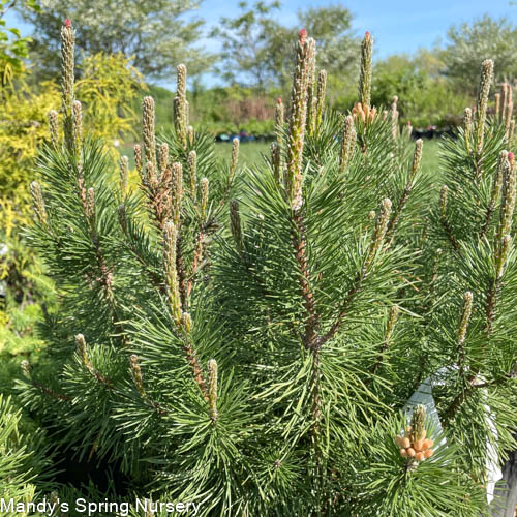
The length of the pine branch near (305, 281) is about 120 millimetres.
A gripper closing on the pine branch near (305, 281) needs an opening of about 9 millimetres.
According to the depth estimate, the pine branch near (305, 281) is 642 millimetres from the camera.
